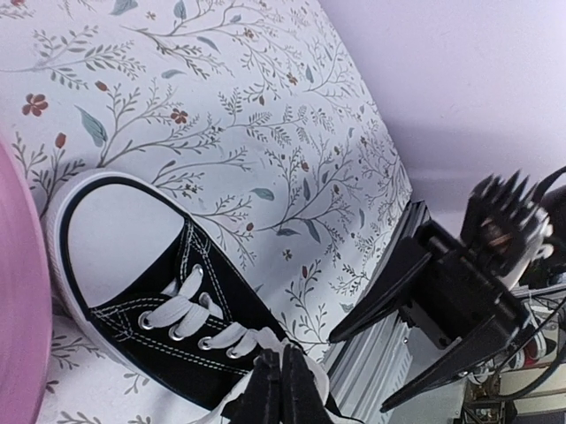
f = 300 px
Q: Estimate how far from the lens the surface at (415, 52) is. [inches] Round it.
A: 19 inches.
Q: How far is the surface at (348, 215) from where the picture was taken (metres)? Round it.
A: 0.35 metres.
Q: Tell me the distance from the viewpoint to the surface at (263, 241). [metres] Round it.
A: 0.24 metres.
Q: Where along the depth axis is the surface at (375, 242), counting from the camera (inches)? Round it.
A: 15 inches.
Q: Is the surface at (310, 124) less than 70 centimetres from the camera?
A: Yes.
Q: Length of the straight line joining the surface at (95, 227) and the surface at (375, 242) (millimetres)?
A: 340 millimetres.
